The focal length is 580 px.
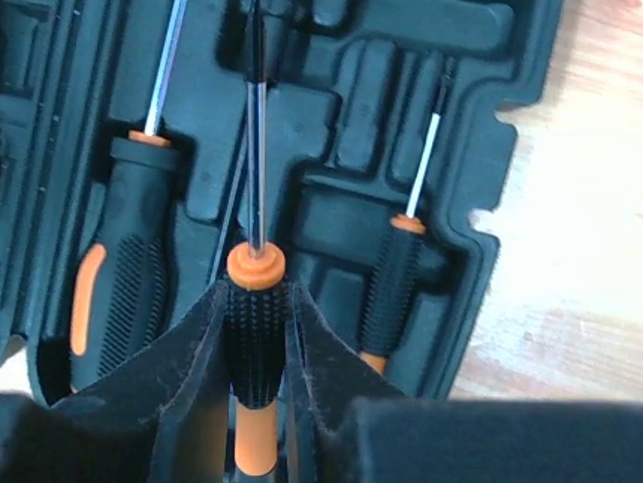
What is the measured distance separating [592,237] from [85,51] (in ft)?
0.61

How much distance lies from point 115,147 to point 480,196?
0.12 meters

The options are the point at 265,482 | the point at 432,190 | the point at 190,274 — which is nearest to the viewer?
the point at 265,482

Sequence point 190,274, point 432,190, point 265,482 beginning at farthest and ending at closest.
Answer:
point 190,274
point 432,190
point 265,482

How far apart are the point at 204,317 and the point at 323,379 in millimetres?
38

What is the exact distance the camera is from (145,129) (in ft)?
0.66

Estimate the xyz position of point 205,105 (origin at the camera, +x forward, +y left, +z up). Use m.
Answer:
(0.196, 0.040, 0.047)

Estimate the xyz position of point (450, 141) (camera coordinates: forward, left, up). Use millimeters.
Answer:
(182, -40, 31)

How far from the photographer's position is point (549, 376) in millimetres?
212

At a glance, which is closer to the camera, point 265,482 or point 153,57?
point 265,482

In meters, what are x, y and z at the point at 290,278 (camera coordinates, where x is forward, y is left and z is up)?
(0.199, 0.011, -0.013)

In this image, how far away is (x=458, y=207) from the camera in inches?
7.02

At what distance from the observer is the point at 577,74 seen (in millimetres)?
202

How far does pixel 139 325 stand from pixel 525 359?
137 mm

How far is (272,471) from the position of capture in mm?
164

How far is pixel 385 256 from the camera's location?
19.0cm

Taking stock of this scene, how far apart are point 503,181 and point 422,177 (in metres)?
0.03

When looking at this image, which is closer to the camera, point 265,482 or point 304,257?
point 265,482

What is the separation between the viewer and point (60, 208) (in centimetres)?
19.9

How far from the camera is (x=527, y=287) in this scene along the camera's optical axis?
0.21m

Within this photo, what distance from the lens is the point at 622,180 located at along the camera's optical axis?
20.3 centimetres

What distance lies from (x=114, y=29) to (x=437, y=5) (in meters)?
0.11
